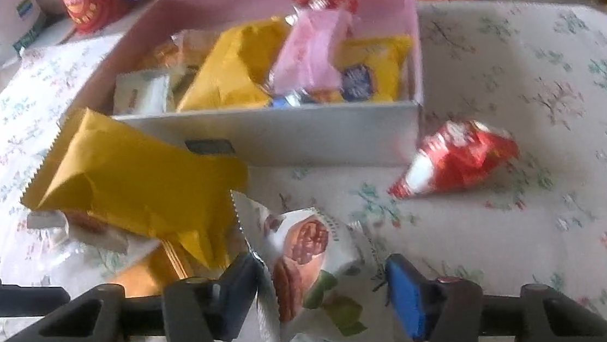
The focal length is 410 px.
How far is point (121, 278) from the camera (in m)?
0.207
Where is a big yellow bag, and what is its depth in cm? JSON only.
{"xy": [131, 177], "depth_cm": 18.6}
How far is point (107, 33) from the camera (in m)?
1.185
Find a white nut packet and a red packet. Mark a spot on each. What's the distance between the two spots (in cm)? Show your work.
White nut packet: at (312, 271), depth ≈ 11.8 cm
Red packet: at (460, 157), depth ≈ 19.6 cm
Offset across the image ≈ 8.0 cm
Depth offset = 19.6 - 11.8 = 7.8 cm
Straight-line distance = √(offset across the image² + depth offset²) = √(8.0² + 7.8²) = 11.2 cm
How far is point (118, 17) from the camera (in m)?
1.228
